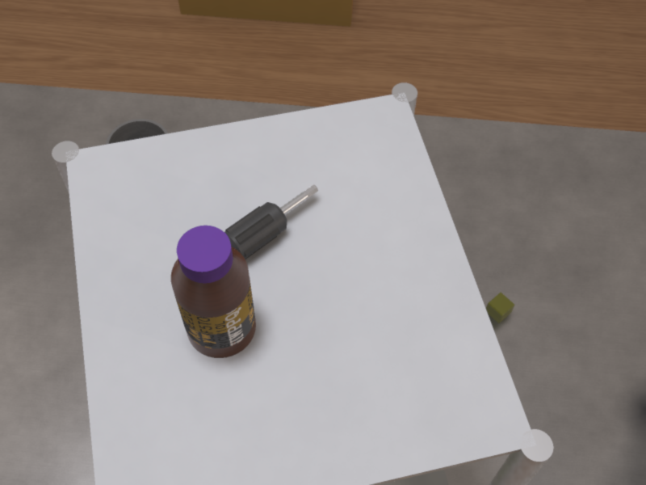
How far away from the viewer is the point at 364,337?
536 millimetres

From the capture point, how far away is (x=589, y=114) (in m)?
2.106

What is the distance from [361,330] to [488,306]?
13.44 inches

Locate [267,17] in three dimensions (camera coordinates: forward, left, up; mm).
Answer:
(2255, 152, 618)

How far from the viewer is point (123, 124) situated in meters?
0.849

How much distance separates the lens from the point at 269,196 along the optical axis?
1.944ft

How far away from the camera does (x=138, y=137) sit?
0.870 m

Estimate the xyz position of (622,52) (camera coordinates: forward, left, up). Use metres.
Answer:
(2.219, -0.811, 0.512)

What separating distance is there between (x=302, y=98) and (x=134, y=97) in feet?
3.774

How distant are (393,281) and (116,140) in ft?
1.366

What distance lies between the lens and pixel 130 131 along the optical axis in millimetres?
859

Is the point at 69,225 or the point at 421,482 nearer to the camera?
the point at 421,482

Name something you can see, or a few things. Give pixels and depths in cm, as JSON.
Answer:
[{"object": "block", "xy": [500, 307], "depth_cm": 83.9}, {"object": "screwdriver", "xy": [263, 224], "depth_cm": 55.2}]

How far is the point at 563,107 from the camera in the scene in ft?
6.944

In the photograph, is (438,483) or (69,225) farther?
(69,225)

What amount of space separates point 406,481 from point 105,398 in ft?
1.149

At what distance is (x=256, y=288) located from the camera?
0.553 metres

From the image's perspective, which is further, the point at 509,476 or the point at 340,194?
the point at 340,194
